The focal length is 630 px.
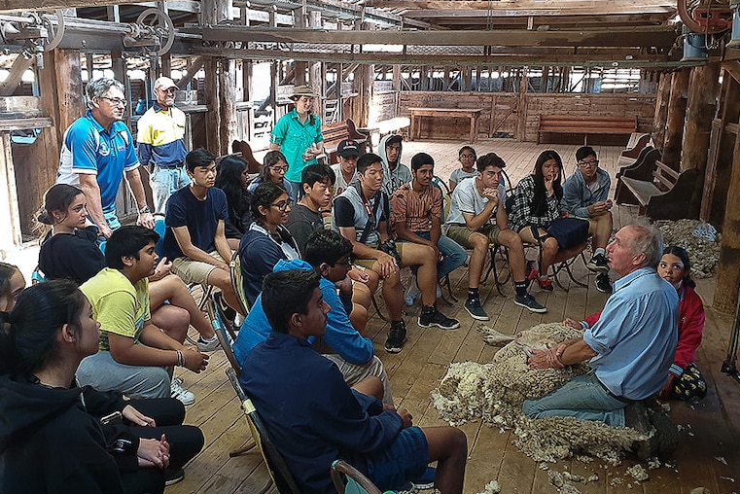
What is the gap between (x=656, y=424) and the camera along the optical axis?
285cm

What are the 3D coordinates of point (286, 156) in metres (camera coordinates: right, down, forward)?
(-0.81, -0.88, 6.07)

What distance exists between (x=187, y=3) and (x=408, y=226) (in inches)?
168

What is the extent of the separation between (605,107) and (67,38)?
1352 cm

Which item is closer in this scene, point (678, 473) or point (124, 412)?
point (124, 412)

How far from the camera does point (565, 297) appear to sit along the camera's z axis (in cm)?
503

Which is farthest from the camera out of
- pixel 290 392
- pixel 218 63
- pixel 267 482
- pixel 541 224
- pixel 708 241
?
pixel 218 63

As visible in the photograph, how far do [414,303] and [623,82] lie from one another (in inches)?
615

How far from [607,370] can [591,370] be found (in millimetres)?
256

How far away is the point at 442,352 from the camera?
156 inches

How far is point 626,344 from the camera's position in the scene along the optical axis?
2699 millimetres

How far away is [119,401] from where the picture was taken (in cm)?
216

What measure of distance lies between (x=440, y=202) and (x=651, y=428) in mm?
2316

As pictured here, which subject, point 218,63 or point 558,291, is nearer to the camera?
point 558,291

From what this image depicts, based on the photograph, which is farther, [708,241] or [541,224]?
[708,241]

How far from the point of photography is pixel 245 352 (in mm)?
2568

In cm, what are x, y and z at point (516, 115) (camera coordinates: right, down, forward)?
(380, -341, 1624)

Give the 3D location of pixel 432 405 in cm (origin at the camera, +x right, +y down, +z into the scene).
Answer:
(33, 83, 331)

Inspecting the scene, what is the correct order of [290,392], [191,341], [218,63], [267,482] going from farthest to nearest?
[218,63], [191,341], [267,482], [290,392]

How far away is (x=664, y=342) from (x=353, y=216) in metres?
2.11

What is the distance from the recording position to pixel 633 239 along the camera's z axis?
8.76 feet

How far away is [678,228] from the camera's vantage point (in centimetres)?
644

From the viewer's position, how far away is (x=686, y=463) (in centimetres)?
284
